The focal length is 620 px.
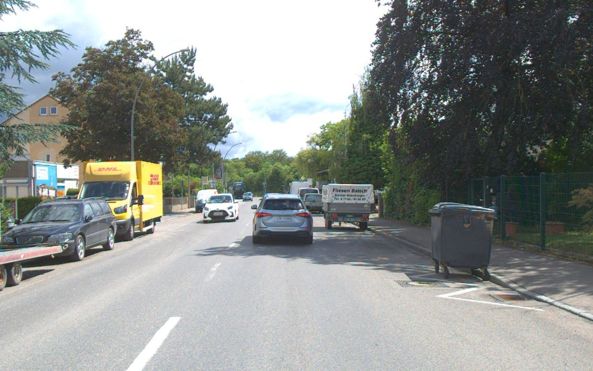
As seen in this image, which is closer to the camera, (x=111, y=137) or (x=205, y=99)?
(x=111, y=137)

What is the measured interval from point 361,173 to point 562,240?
27289 millimetres

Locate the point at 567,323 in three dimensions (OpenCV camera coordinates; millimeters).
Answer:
(3277, 1586, 7478)

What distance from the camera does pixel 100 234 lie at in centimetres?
1643

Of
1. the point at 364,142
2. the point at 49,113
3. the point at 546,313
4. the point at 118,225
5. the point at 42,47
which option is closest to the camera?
the point at 546,313

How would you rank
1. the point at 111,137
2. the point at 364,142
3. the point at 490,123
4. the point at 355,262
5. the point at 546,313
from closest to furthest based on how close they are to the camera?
the point at 546,313
the point at 355,262
the point at 490,123
the point at 111,137
the point at 364,142

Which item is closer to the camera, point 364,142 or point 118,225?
point 118,225

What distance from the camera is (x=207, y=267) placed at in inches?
495

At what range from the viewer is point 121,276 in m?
11.4

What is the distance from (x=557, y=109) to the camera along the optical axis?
659 inches

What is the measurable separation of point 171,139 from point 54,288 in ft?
100

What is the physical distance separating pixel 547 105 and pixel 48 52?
1308cm

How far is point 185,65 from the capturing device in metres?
50.9

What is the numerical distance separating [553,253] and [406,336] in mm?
8209

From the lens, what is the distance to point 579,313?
8.10 meters

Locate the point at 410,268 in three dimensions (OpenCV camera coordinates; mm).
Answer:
(2351, 1633, 12758)

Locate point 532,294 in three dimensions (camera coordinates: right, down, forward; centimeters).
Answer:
(366, 160, 958)

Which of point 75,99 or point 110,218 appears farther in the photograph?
point 75,99

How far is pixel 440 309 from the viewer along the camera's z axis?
27.2 feet

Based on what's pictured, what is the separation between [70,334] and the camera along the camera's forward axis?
6.70m

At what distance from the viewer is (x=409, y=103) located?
835 inches

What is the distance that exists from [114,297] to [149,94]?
36.2 meters

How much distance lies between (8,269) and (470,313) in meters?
7.60
